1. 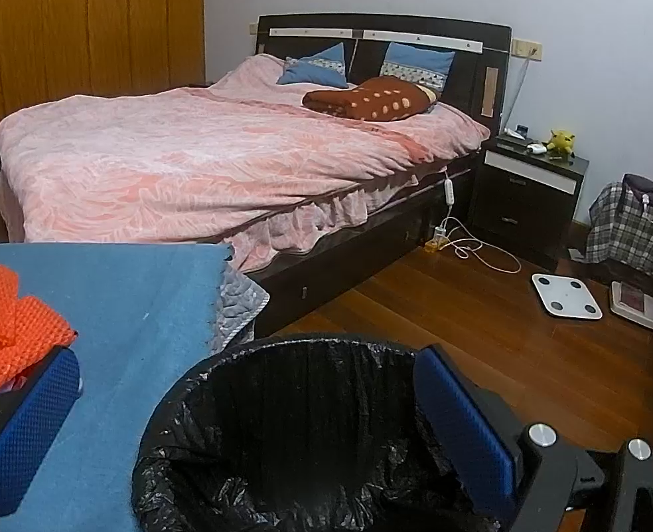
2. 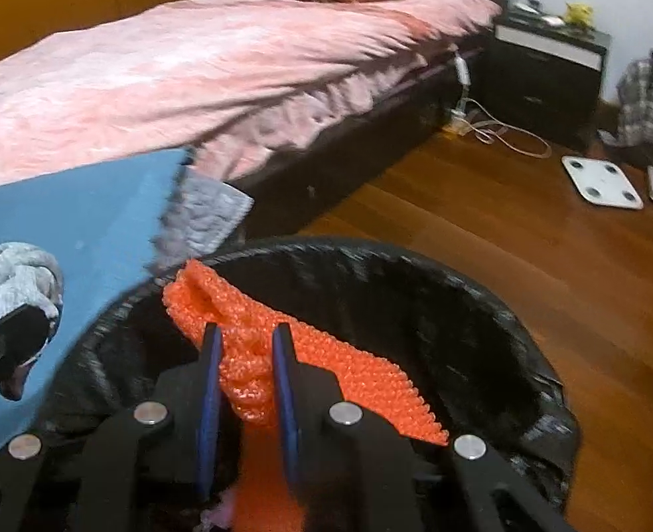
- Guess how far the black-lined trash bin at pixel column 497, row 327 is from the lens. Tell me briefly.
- The camera is 0.27 m from the black-lined trash bin at pixel column 497, row 327.
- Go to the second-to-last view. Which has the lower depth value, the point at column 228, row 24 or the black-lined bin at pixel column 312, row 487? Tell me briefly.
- Should be the black-lined bin at pixel column 312, row 487.
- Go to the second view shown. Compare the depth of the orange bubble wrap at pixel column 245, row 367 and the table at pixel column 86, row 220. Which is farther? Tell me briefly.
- The table lies farther out.
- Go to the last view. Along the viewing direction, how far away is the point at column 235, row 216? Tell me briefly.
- Looks like 0.61 m.
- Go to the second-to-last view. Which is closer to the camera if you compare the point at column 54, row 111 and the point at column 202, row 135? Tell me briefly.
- The point at column 202, row 135, by the look of it.
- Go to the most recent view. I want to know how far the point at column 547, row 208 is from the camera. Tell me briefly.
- 1.17 m.
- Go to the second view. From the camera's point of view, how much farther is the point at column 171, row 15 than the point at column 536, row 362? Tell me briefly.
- Close to 1.26 m.
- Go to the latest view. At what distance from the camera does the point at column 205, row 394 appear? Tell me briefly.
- It's roughly 0.09 m from the lens.
